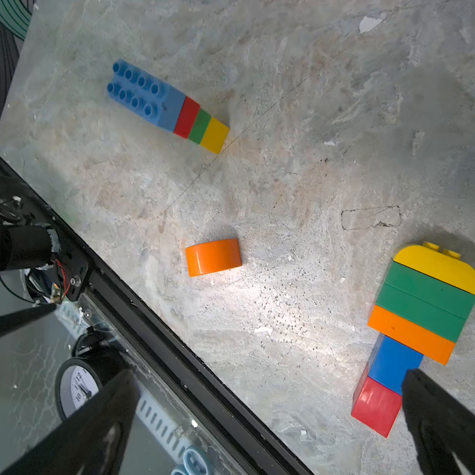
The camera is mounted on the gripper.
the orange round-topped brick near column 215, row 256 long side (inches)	2.4
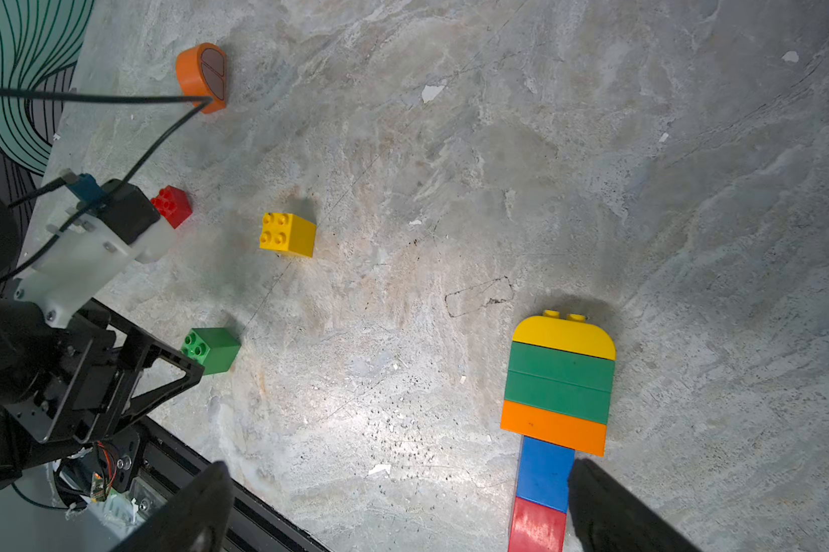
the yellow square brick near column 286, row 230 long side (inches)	1.9
